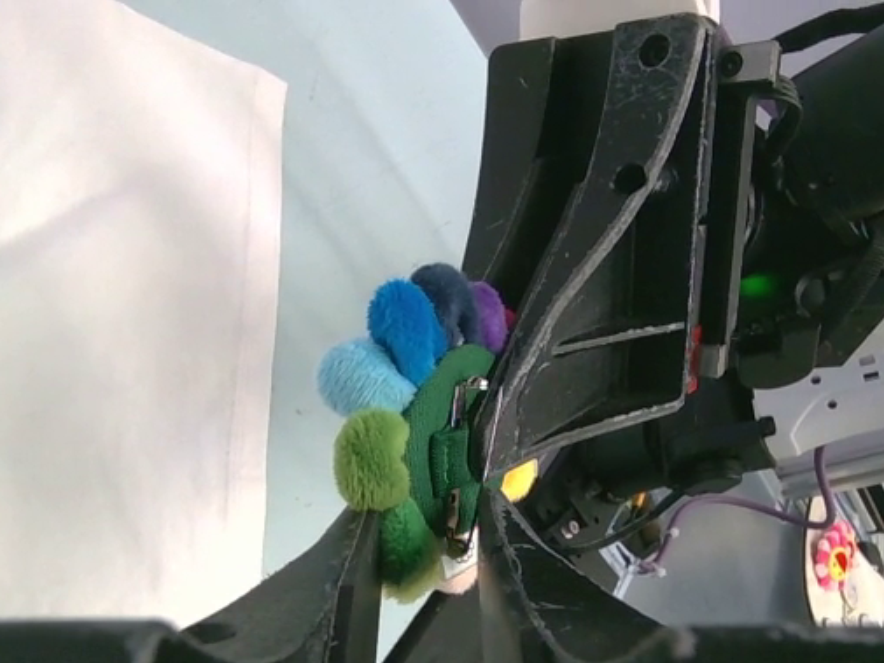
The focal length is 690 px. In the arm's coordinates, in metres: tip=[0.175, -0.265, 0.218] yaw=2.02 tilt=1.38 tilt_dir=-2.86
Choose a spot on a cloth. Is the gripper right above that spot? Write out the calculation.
Cloth: pixel (76, 163)
Spot straight below the gripper: (429, 504)
Error right in the image ≈ -0.064 m
Error up in the image ≈ 0.217 m
Image right, in the arm's axes = (cos(yaw), sin(yaw)) = (cos(2.02), sin(2.02)) = (-0.434, 0.901)
Image up, in the arm's axes = (-sin(yaw), cos(yaw)) = (-0.901, -0.434)
Move = error right * image right + error up * image up = -0.064 * (-0.434, 0.901) + 0.217 * (-0.901, -0.434) = (-0.168, -0.152) m
New position = tip + move = (0.175, -0.265) + (-0.168, -0.152) = (0.007, -0.417) m
Length of the move = sqrt((-0.168)^2 + (-0.152)^2) = 0.227 m
Lined up (within 0.02 m)? 0.227 >= 0.02, so no
